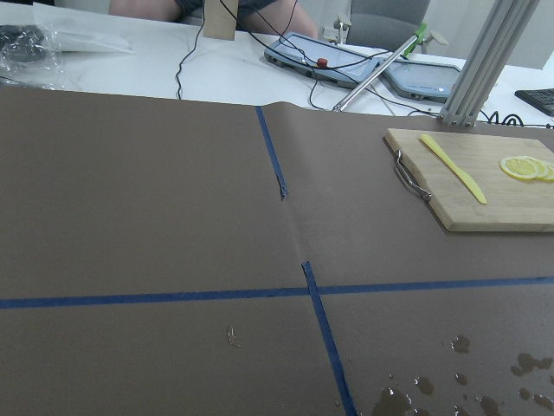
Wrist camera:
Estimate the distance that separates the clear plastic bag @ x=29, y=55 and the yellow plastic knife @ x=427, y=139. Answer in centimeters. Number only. 79.8
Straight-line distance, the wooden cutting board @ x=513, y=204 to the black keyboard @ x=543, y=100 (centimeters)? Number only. 91.3
